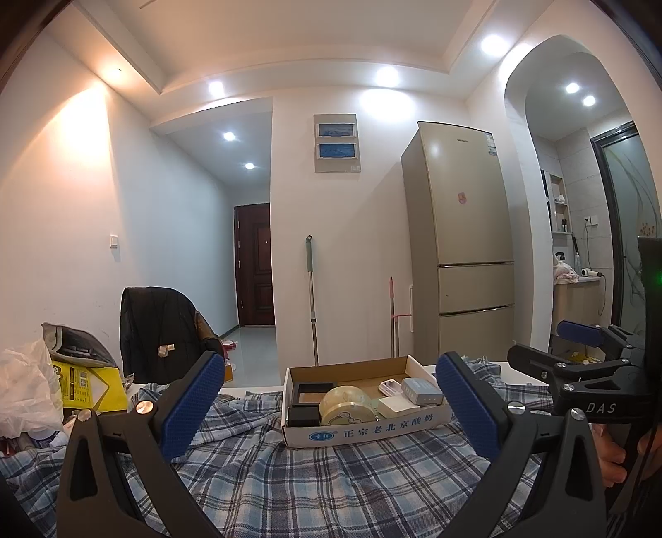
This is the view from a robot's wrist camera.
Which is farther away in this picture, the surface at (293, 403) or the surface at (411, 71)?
The surface at (411, 71)
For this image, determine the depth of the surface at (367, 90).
Approximately 1.66 m
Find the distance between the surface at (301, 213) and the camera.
Approximately 1.69 m
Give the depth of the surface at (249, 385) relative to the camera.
Approximately 2.02 m
